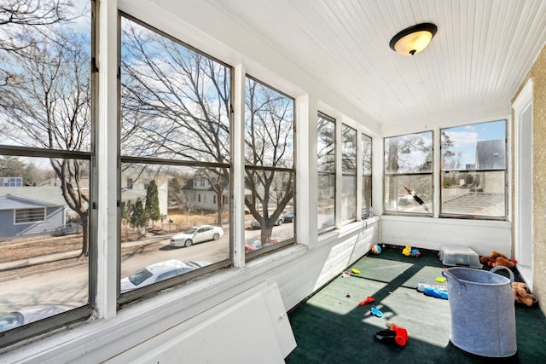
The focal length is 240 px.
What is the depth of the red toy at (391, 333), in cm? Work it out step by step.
Opposite edges: (375, 332), (407, 342)
Real span ≈ 30.5 cm
Span in the image = sqrt((407 - 375)^2 + (342 - 332)^2) = 34 px
Depth = focal length * real span / span in the image = 240 * 30.5 / 34 = 215.3 cm
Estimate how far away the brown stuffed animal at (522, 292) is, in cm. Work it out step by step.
Opposite edges: (513, 282), (530, 306)
Real span ≈ 34.3 cm
Span in the image = sqrt((530 - 513)^2 + (306 - 282)^2) = 29 px
Depth = focal length * real span / span in the image = 240 * 34.3 / 29 = 283.9 cm
